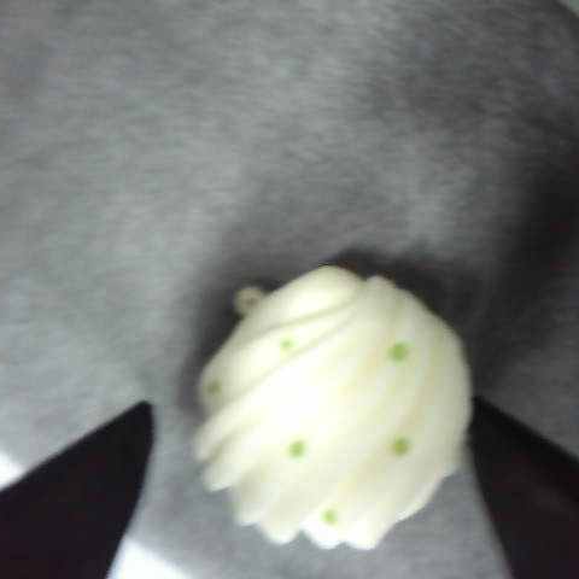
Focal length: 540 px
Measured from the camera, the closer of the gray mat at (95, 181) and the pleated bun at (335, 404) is the pleated bun.
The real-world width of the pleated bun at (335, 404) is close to 5.5 cm.
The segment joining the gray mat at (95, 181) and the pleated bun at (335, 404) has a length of 7.3 cm.
